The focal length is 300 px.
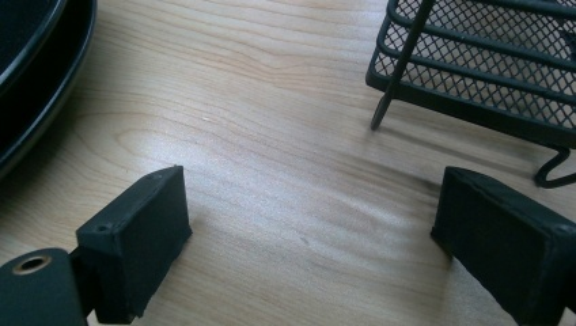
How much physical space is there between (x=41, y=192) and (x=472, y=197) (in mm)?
139

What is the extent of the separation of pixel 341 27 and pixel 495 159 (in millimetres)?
92

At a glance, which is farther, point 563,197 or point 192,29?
point 192,29

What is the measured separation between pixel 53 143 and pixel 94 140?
1.6 centimetres

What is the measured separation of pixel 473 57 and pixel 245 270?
0.128 m

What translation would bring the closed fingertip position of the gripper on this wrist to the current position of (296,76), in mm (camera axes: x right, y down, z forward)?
(-4, -45, 19)

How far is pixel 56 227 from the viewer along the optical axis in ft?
0.328

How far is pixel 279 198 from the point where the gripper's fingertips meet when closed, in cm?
1.5

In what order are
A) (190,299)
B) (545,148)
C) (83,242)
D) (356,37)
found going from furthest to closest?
(356,37)
(545,148)
(190,299)
(83,242)

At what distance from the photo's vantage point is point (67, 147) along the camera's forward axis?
4.53 inches

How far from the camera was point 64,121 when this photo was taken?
12.1 cm

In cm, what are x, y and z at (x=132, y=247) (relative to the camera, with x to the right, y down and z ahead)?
(-3.2, 1.8, 6.1)

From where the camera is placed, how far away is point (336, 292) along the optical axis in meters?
0.090

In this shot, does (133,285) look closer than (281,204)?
Yes

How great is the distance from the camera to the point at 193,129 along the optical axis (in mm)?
119

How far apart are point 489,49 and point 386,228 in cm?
5.9

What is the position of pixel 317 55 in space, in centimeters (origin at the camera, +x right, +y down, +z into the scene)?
(1.4, -5.1, 13.8)

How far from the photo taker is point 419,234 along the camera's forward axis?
0.322 feet

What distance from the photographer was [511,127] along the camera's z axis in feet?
0.277

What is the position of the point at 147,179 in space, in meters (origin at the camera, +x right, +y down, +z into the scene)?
(-0.037, 0.005, 0.078)

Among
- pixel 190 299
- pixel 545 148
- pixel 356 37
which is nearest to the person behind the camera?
pixel 190 299

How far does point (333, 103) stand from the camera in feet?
0.407

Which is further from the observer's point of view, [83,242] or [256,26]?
[256,26]

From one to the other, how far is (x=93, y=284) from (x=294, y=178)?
67 mm

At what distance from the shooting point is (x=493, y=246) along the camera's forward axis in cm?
6.5

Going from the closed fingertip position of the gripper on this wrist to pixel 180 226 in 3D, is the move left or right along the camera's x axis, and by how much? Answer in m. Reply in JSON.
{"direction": "left", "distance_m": 0.040}

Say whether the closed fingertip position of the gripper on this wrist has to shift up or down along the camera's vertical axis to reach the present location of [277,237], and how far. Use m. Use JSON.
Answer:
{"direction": "down", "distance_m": 0.018}
